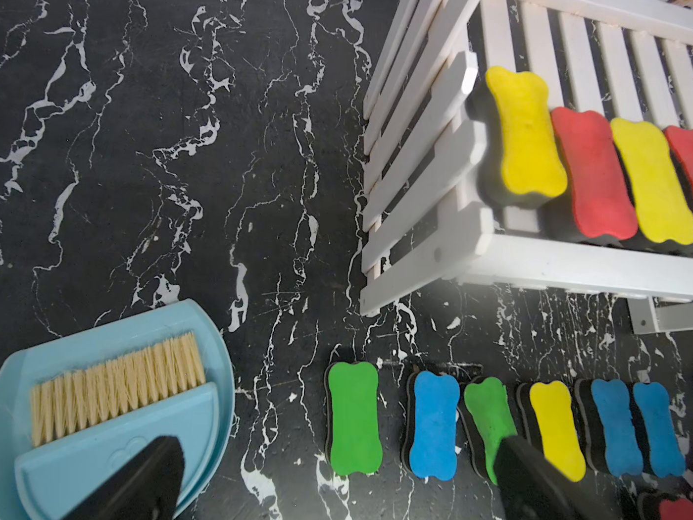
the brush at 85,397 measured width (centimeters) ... 3.6
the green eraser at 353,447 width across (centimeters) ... 3.5
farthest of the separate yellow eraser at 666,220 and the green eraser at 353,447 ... green eraser
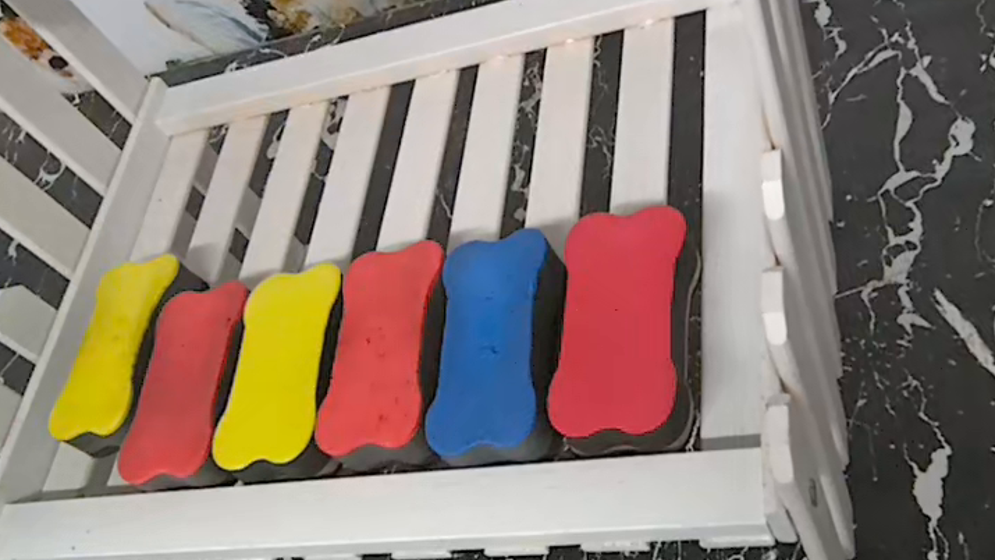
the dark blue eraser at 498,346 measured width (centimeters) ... 3.5
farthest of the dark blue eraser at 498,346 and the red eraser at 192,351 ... red eraser
